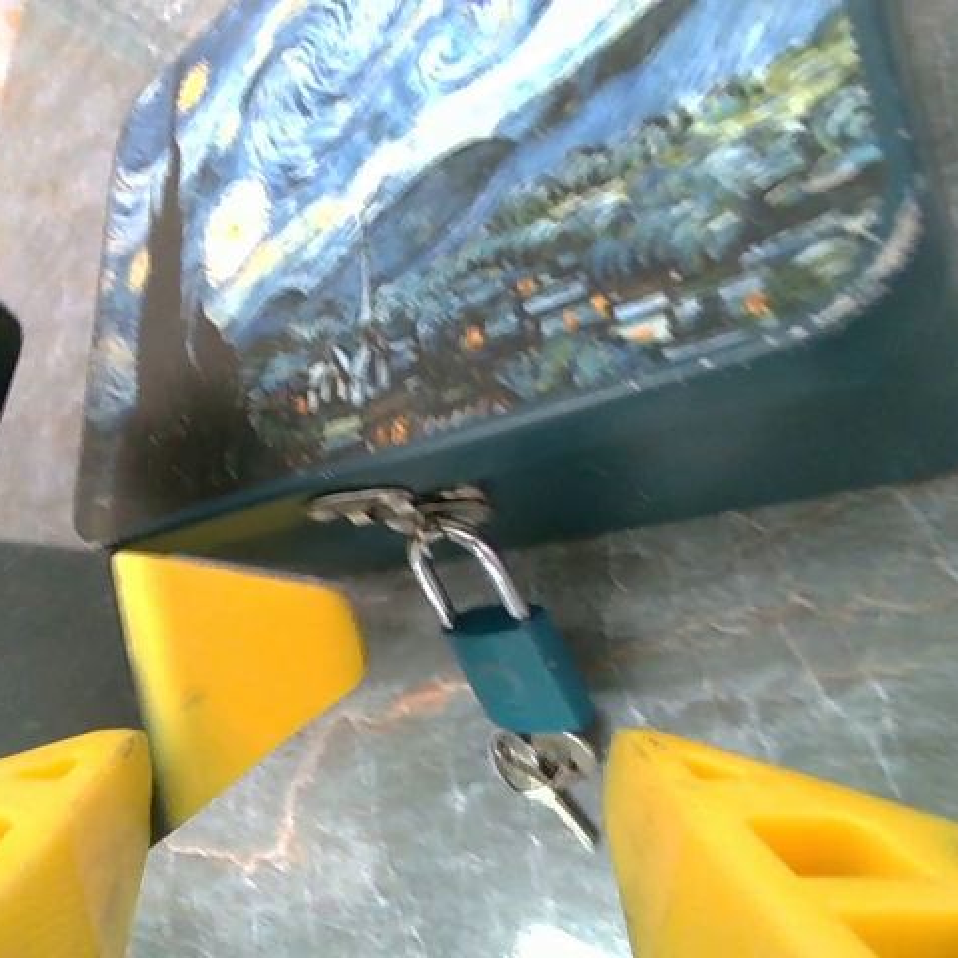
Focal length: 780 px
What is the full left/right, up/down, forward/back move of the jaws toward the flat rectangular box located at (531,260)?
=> Right 0.020 m, then up 0.052 m, then forward 0.038 m
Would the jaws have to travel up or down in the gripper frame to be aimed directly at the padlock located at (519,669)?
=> Down
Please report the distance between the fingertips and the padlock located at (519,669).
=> 0.063 m
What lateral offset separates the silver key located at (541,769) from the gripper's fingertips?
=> Right 0.035 m
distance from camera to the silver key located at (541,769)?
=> 0.168 m
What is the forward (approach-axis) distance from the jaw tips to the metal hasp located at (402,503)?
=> 0.045 m
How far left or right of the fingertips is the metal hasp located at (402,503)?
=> Right 0.003 m
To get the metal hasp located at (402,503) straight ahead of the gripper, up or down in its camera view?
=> Up
